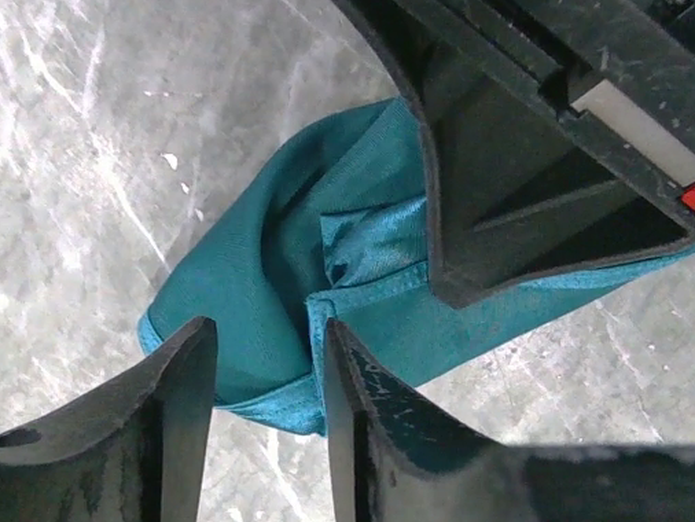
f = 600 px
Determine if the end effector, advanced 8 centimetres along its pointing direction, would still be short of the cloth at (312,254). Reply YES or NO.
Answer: NO
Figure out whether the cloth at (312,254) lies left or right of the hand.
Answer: Measured against the claw, the cloth at (312,254) lies right.
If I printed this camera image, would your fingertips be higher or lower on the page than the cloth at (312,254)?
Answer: The fingertips are lower in the camera image.
